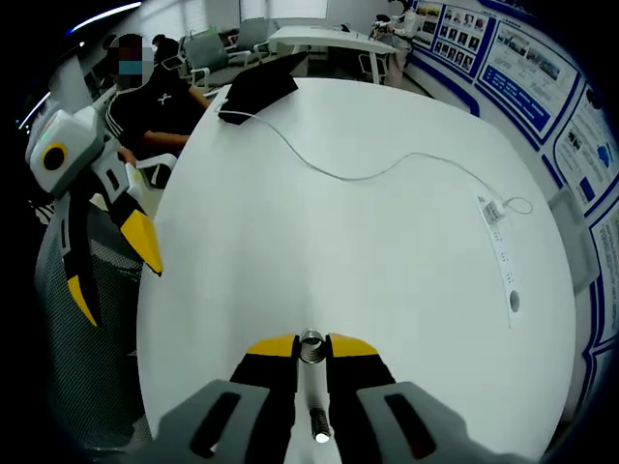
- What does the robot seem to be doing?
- It seems to be gripping or picking up a small metal part at the white table.
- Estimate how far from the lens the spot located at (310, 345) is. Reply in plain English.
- The depth of the spot located at (310, 345) is 114 millimeters.
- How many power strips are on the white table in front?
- There is one power strip on the table.
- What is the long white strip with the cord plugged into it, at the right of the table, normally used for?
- It is a power strip, used to supply electricity to several devices from one outlet.
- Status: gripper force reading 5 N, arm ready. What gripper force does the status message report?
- The status message reports a gripper force of 5 N.
